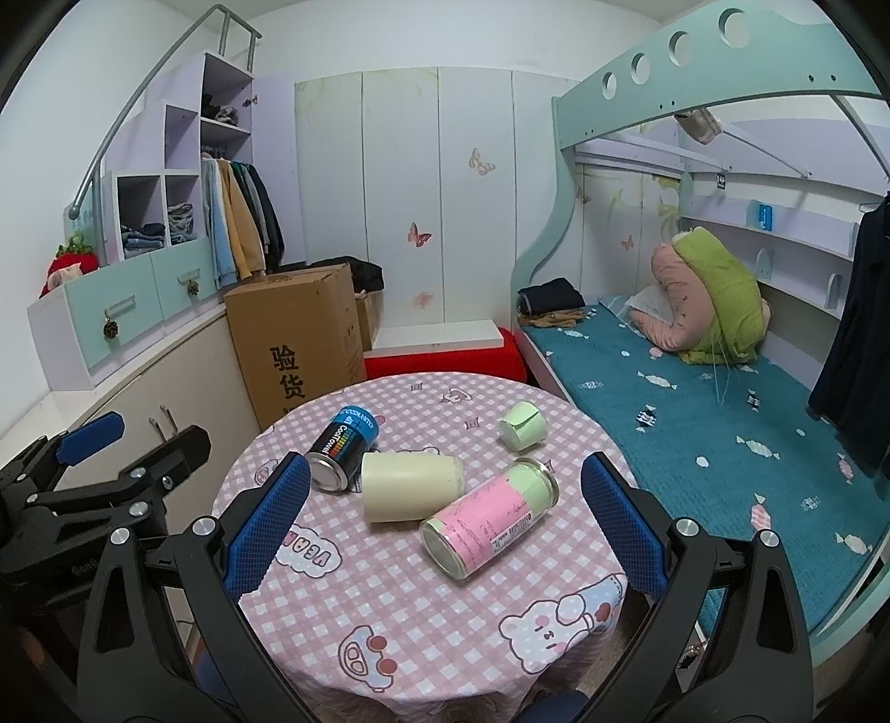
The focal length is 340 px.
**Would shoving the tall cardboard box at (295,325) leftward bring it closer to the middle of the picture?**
no

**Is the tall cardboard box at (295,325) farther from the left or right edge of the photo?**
right

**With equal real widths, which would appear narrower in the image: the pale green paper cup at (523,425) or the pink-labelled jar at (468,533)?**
the pale green paper cup

